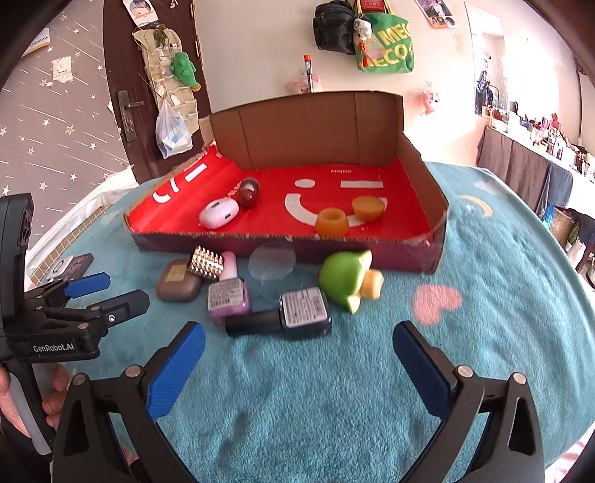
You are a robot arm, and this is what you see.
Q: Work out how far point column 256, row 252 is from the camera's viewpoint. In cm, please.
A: ~18.3 centimetres
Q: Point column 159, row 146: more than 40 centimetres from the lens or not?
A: yes
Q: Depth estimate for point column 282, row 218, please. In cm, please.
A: ~27.3 centimetres
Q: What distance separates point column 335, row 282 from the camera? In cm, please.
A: ~16.2 centimetres
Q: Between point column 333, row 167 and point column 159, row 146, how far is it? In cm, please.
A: ~97.3 centimetres
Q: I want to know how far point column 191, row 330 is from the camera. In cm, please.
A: ~9.4 centimetres
